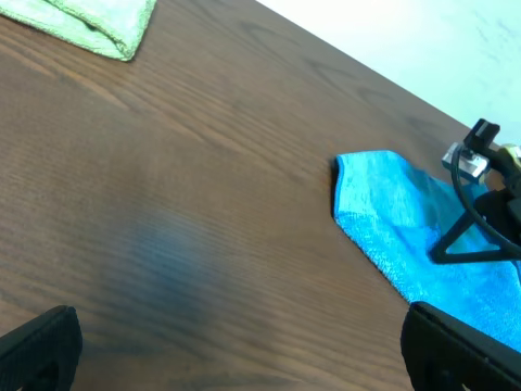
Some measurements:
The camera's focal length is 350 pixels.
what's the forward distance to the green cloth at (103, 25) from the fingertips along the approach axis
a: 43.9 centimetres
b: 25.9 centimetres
b
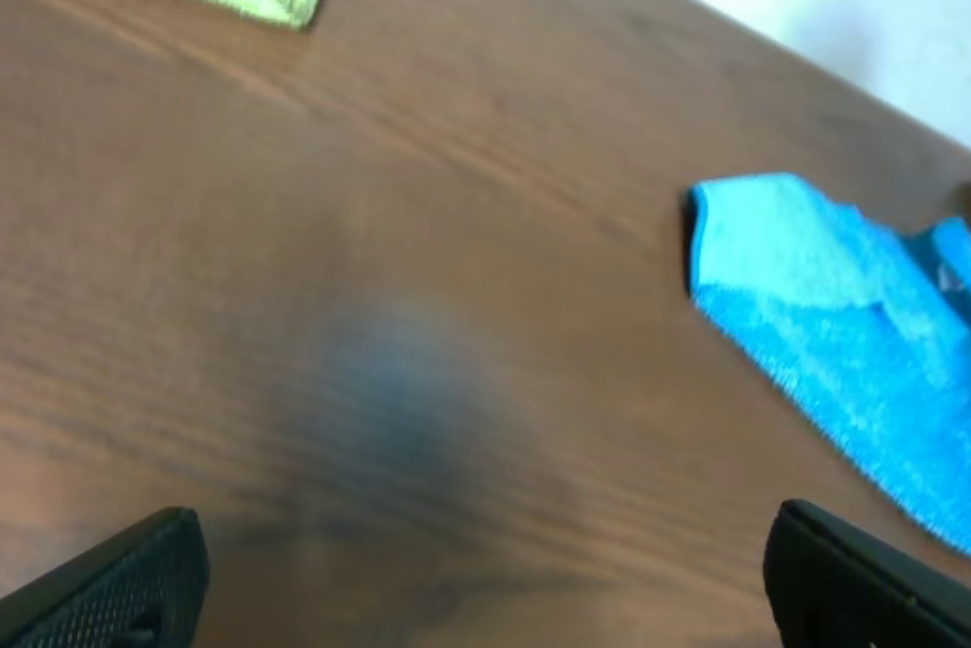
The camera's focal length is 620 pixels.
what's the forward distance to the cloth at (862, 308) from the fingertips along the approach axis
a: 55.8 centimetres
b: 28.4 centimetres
b
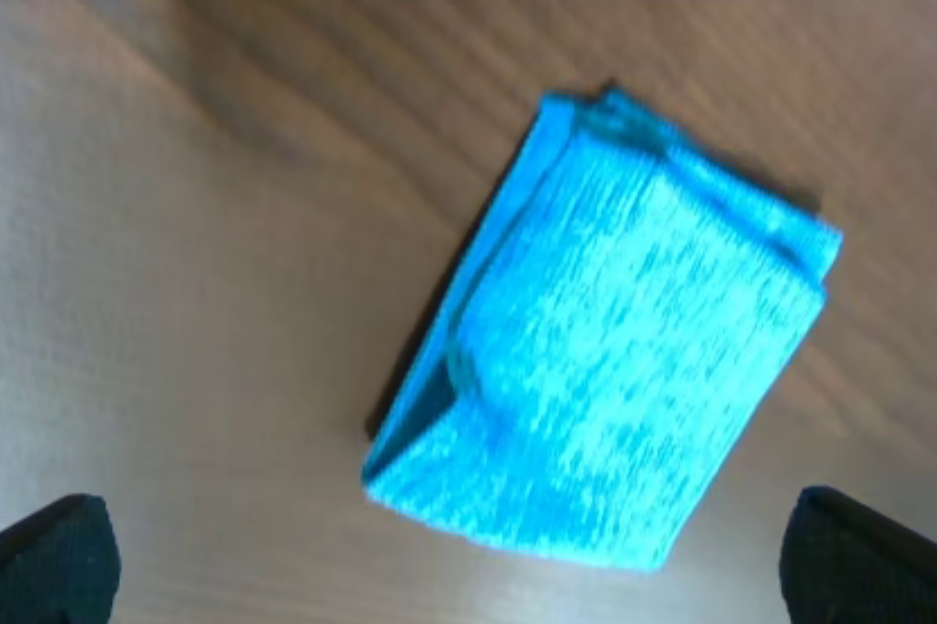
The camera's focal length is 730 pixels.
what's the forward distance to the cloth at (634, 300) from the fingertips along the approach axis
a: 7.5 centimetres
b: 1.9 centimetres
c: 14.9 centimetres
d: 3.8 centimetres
c
